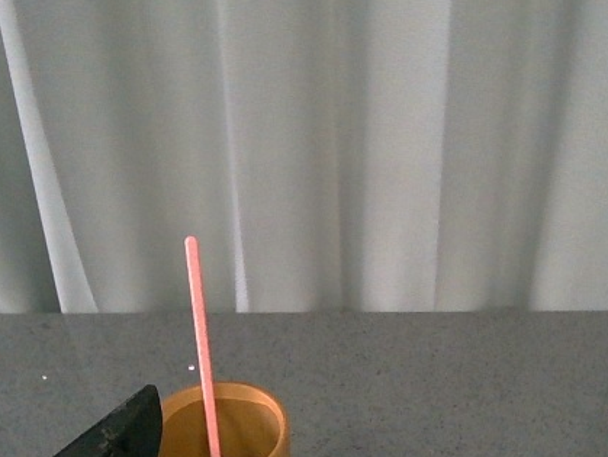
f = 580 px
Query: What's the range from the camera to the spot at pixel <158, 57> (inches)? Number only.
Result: 22.5
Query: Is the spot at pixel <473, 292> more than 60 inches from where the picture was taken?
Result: No.
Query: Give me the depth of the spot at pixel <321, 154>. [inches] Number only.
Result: 23.1
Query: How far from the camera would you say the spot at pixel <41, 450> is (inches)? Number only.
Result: 19.1
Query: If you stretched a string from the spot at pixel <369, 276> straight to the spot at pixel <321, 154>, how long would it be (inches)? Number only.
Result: 6.0
